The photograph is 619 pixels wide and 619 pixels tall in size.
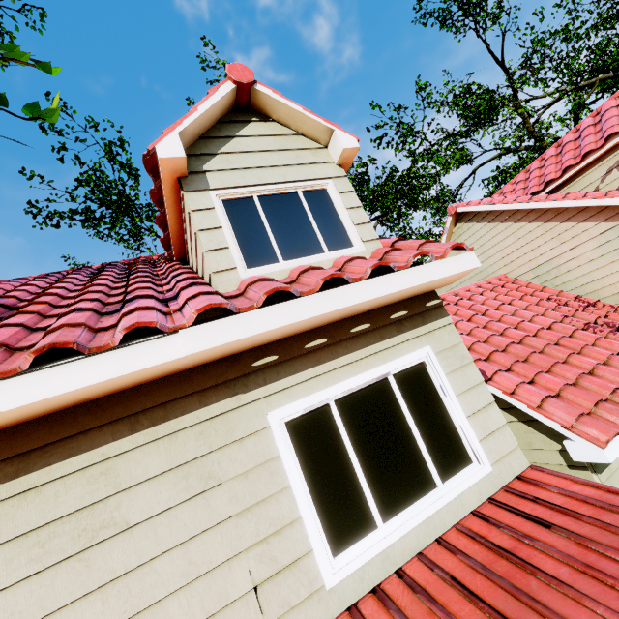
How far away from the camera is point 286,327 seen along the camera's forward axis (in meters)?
2.67

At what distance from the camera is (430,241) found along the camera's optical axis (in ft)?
12.8

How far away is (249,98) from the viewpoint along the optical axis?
157 inches

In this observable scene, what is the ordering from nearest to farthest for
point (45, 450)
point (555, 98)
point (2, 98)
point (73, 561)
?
point (73, 561) < point (45, 450) < point (2, 98) < point (555, 98)

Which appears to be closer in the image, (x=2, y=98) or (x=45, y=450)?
(x=45, y=450)

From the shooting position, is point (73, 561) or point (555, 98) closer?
point (73, 561)

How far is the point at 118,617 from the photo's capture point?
2.00 metres

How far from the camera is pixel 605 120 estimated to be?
25.3ft

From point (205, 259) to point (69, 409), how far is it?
167 cm

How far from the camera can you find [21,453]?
2.17m

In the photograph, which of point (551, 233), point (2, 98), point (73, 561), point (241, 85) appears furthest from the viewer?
point (551, 233)

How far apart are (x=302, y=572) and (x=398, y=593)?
76cm

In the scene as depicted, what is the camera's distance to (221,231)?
10.7 ft

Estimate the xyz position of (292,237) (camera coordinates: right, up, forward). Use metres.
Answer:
(-0.20, 0.84, 3.59)

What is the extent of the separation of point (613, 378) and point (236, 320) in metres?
6.76

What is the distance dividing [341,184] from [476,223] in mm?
8570

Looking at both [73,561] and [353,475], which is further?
[353,475]

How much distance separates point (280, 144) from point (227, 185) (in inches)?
40.5

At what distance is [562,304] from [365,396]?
798 centimetres

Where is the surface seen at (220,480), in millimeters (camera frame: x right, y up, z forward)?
(-709, -1352, 2451)

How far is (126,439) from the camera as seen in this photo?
2367 millimetres

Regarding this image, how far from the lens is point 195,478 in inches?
95.0

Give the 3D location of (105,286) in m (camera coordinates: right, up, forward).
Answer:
(-2.53, 0.28, 3.84)
